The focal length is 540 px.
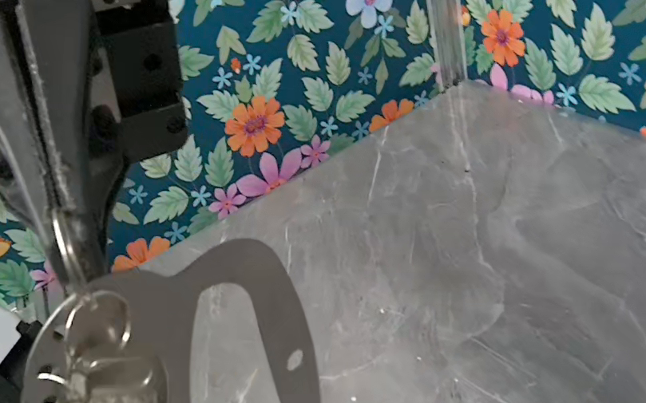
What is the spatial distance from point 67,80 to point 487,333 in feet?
1.602

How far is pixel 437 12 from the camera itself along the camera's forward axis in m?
0.946

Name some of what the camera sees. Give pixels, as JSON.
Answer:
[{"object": "keyring", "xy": [251, 286]}]

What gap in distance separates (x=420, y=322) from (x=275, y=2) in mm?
494

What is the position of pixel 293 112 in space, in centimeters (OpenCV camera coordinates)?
(-5.2, -14.3, 89.6)

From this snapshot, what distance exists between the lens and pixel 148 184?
0.812 metres

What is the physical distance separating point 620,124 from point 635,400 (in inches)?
16.79

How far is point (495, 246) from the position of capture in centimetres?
63.6

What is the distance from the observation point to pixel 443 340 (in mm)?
553

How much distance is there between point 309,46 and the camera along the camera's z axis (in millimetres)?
866

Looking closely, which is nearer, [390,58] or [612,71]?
[612,71]

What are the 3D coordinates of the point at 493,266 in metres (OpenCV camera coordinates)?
(0.178, 0.063, 0.614)

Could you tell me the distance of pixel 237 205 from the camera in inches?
35.64

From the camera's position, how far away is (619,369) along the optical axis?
0.493m

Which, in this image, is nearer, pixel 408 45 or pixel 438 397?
pixel 438 397

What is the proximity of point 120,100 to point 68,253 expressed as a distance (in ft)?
0.282

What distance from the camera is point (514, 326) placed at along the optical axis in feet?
1.799
